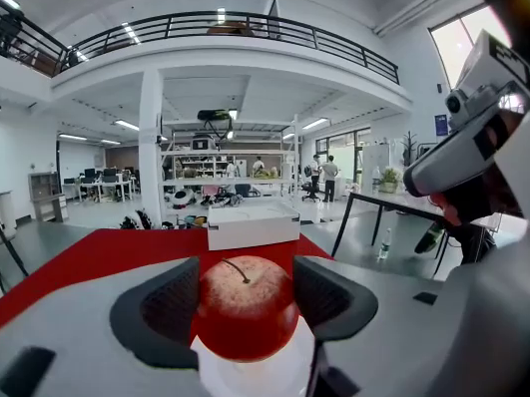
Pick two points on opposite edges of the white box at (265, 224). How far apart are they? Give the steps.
Actual size ≈ 24.0 cm
Endpoints: (207, 230), (300, 221)
Size in pixels = √((300 − 207)² + (230 − 221)²) = 93 px
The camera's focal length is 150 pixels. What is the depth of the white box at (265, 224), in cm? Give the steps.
Depth = focal length × actual size / size in pixels = 150 × 24.0 / 93 = 38.7 cm
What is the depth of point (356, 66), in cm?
192.2
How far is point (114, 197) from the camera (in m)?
4.530
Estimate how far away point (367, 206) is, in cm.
334.0
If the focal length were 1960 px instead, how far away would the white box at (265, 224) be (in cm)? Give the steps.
Depth = focal length × actual size / size in pixels = 1960 × 24.0 / 93 = 505.8 cm
